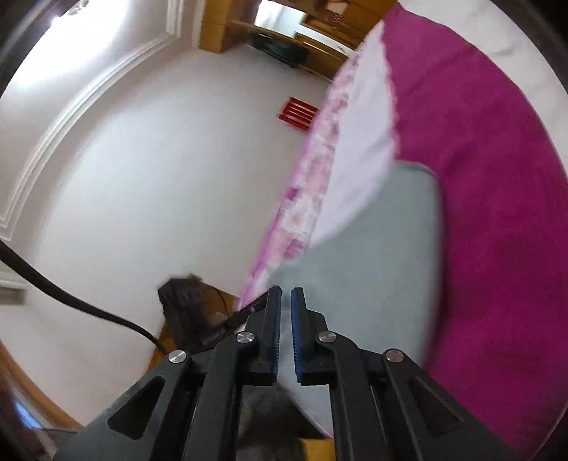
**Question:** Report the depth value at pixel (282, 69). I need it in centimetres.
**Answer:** That's 254.3 cm.

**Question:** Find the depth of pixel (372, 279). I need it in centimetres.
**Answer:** I'd estimate 16.6 cm.

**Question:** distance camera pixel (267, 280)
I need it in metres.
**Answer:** Pixel (267, 280) sits about 0.492 m away.

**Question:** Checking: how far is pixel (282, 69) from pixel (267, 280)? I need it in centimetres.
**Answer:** 330.9 cm or so.

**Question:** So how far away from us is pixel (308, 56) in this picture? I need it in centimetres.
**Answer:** Approximately 225.1 cm.

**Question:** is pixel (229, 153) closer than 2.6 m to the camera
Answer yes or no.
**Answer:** Yes.

